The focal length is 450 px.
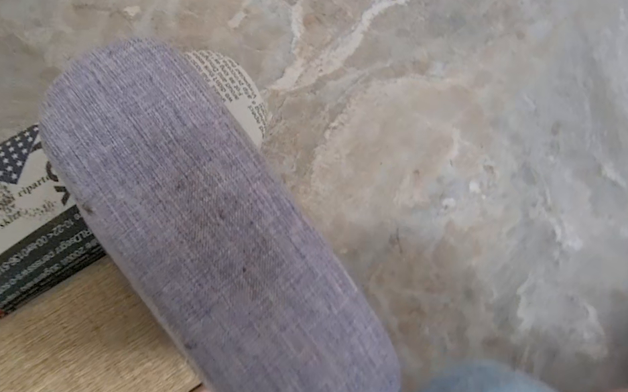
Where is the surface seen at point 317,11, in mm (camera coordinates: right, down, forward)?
(-1, -86, 238)

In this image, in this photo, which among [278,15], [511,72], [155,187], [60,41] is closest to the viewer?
[155,187]

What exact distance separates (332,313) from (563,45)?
20.7cm

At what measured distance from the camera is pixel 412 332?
21.9cm

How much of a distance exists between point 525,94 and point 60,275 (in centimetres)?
23.8

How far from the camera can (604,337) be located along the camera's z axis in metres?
0.244

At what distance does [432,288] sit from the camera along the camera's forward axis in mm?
226

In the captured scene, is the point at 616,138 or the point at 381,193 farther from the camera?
the point at 616,138

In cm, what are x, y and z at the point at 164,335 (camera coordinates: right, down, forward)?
(-5.6, 4.8, 15.5)

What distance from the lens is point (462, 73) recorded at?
252 millimetres

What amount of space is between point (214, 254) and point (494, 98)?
0.588 feet

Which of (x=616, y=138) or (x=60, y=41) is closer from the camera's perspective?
(x=60, y=41)

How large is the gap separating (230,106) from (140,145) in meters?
0.052

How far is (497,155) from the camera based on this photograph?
0.248 meters

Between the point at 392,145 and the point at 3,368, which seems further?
the point at 392,145

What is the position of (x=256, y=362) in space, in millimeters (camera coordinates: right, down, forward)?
(-18, 47, 130)

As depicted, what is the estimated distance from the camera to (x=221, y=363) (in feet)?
0.418

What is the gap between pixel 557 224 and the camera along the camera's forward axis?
249mm

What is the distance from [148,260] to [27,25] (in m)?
0.149

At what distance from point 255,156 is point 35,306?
10.2cm

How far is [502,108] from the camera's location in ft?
0.832

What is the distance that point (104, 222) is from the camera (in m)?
0.127

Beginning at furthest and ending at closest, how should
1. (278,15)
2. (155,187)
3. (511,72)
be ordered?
(511,72) → (278,15) → (155,187)
